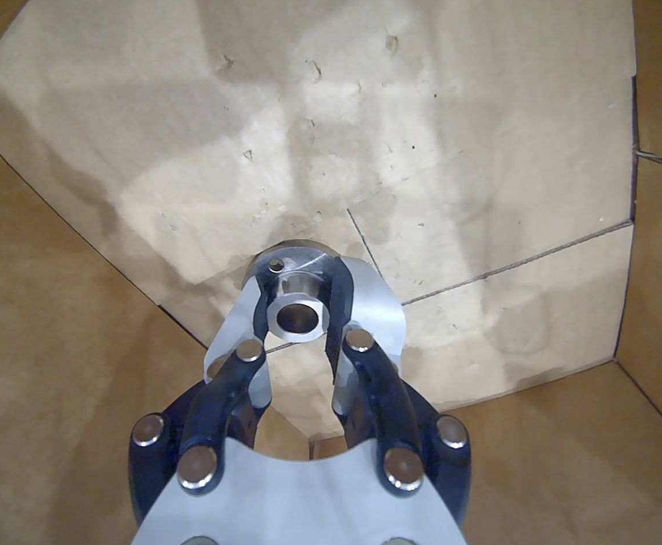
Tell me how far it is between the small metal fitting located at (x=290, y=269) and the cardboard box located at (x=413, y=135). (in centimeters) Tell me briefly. Looks like 7.9 cm.
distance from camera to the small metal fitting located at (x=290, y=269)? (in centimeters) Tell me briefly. Depth: 13.3 cm.
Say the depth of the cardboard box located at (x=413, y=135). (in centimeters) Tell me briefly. I'd estimate 11.1 cm.
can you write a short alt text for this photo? a robot gripper holds a shiny metal part with a round flange inside a cardboard box.
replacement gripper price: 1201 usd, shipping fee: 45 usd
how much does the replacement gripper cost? 1201 usd
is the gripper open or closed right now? partly closed, around a metal part
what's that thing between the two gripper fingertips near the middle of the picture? it's a shiny metal part with a round flange and a hollow cylindrical neck.
